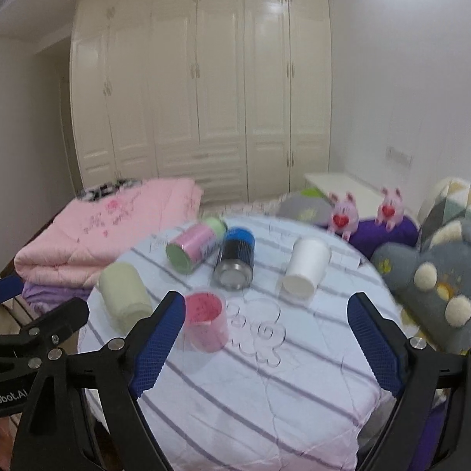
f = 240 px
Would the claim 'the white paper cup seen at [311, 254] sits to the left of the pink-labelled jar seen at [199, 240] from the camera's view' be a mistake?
yes
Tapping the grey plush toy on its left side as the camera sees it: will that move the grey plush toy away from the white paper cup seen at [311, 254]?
yes
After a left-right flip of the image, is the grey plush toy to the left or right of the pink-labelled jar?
left
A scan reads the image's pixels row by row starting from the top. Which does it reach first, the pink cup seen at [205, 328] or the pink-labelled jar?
the pink-labelled jar
